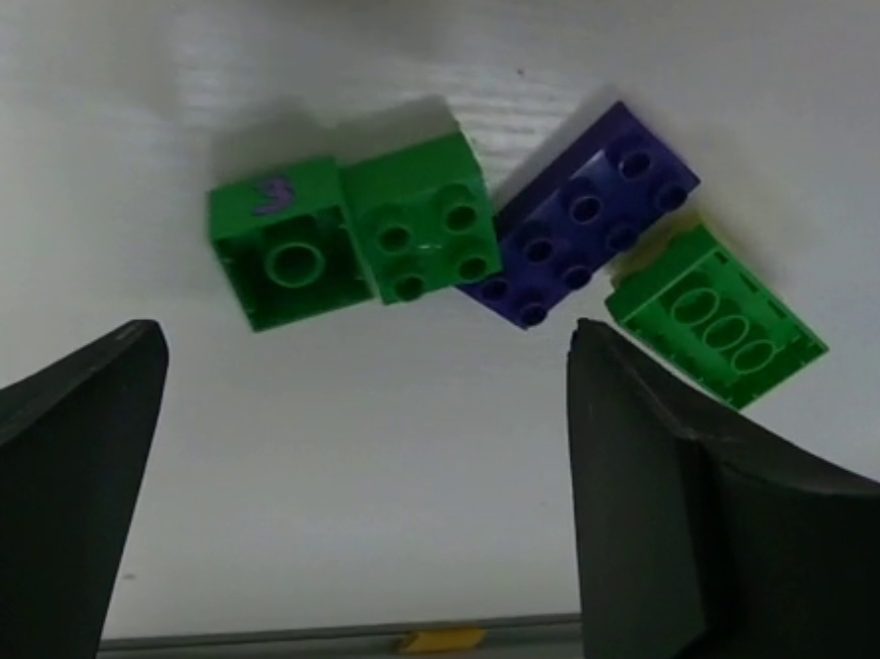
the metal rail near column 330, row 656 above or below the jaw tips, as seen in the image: below
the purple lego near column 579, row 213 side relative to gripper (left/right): right
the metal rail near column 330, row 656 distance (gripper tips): 26.1 cm
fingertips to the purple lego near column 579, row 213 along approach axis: 5.3 cm
